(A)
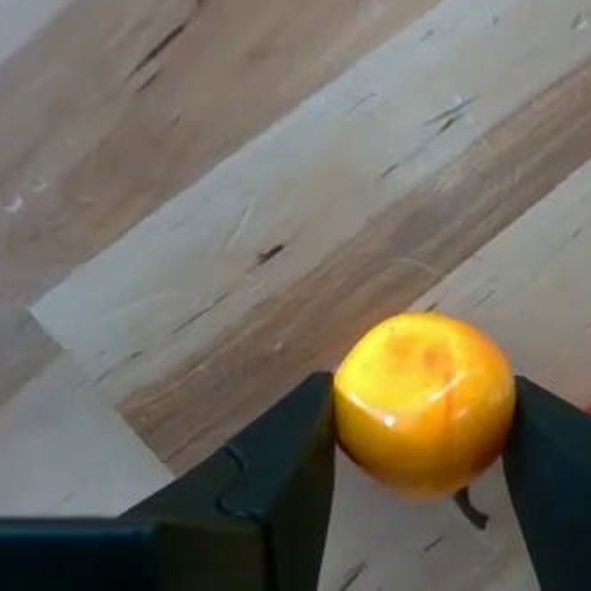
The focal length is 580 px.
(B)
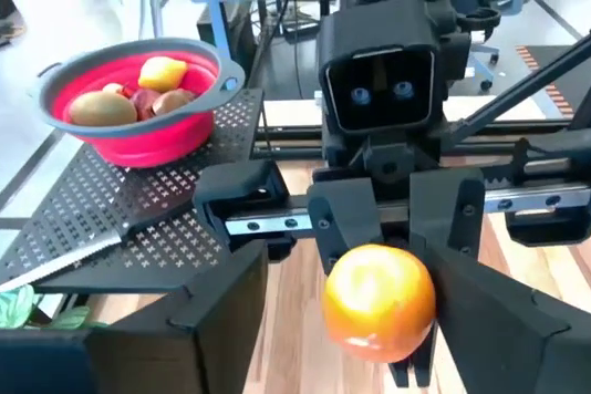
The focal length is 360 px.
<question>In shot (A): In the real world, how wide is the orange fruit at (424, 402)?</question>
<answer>About 29 millimeters</answer>
